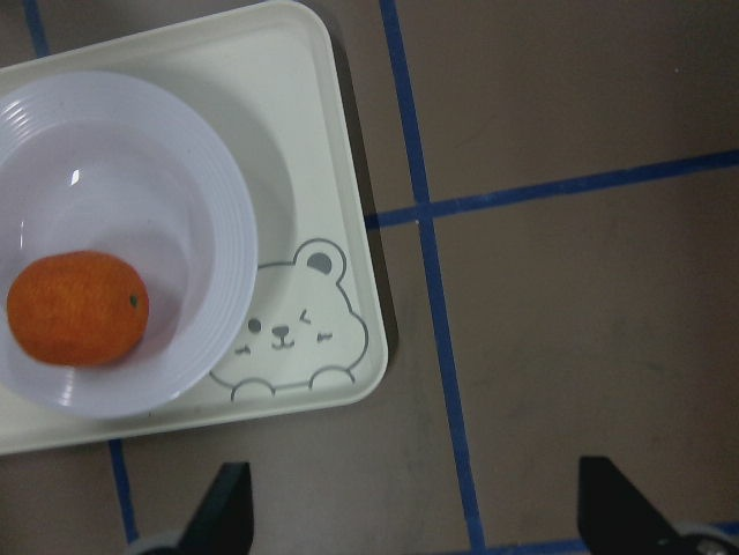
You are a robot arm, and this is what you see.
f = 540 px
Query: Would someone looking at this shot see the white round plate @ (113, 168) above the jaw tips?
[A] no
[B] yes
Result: [B] yes
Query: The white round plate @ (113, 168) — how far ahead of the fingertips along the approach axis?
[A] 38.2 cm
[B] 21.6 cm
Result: [B] 21.6 cm
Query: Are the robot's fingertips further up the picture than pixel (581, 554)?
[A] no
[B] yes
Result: [B] yes
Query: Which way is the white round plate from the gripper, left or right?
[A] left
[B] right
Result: [A] left
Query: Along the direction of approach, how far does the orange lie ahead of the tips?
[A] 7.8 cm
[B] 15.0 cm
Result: [B] 15.0 cm
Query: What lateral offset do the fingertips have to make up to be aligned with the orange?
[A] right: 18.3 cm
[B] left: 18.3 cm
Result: [B] left: 18.3 cm
